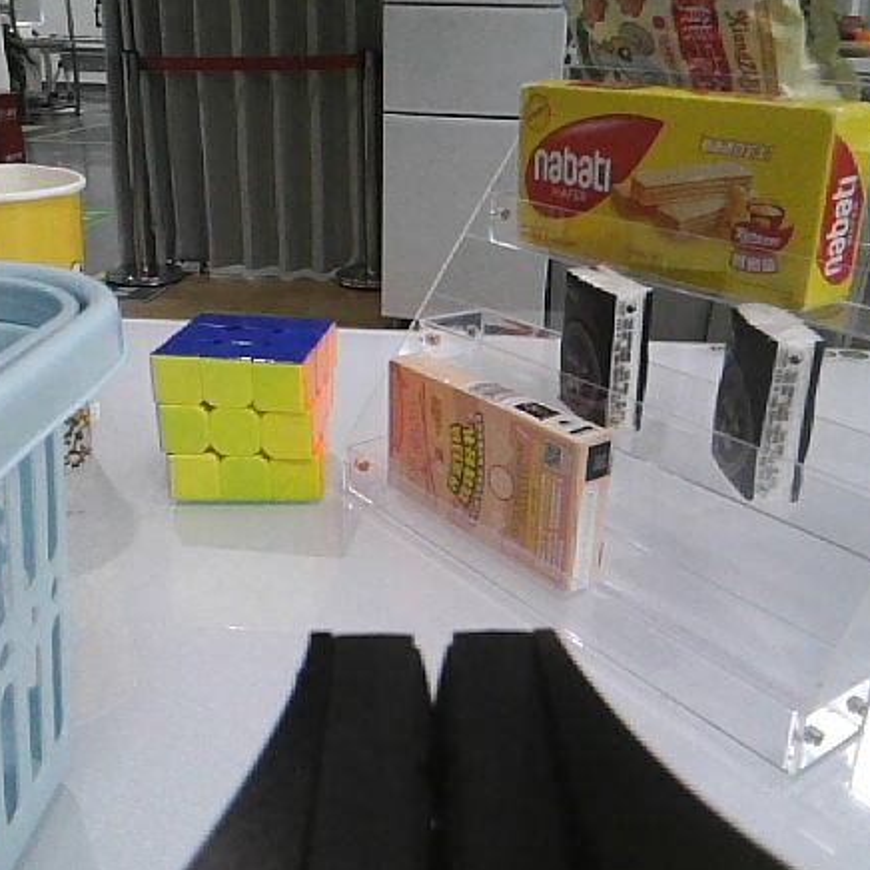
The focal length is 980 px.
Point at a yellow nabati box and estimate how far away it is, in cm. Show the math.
Pixel: (733, 194)
Edge pixels: (688, 282), (701, 93)
Apparent size = √((701 - 688)² + (282 - 93)²) = 189 px
Actual size ≈ 9.0 cm
Distance from the camera = focal length · actual size / apparent size = 980 · 9.0 / 189 = 46.7 cm
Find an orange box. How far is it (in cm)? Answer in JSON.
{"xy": [493, 457], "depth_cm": 51.2}
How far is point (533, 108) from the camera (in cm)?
55.5
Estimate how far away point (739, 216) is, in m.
0.467
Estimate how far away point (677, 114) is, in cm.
48.0
